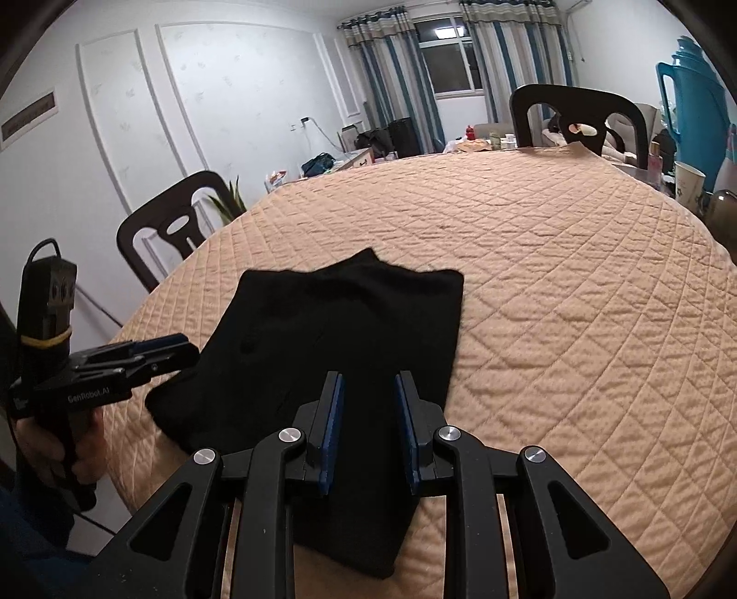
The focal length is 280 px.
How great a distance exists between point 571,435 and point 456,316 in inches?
4.17

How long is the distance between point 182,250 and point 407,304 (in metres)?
0.765

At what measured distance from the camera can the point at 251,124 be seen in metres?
1.731

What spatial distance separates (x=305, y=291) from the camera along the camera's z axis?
0.221 metres

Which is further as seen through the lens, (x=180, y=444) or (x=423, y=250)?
(x=423, y=250)

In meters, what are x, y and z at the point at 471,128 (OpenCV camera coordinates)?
(0.931, -1.602, 2.002)

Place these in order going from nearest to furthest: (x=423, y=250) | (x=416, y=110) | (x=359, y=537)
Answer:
(x=359, y=537) < (x=423, y=250) < (x=416, y=110)

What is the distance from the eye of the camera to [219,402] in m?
0.164

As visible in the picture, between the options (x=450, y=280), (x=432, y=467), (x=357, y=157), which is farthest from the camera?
(x=357, y=157)

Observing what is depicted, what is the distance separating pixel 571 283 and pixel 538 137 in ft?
12.562

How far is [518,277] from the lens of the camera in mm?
213

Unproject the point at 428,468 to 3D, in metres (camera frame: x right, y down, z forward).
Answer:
(0.017, 0.044, 0.069)

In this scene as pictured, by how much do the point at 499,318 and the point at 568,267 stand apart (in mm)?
96

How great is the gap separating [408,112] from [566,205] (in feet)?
13.566

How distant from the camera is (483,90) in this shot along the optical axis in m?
2.792

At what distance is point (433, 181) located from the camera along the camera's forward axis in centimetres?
44.5

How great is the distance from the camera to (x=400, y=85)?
309.7 centimetres

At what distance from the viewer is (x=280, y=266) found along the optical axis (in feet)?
1.145

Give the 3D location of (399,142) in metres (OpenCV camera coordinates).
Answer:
(0.460, -2.325, 3.423)

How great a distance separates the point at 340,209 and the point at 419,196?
0.131 m

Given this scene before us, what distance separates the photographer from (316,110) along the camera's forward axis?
97.55 inches

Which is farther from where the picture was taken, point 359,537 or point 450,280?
point 450,280
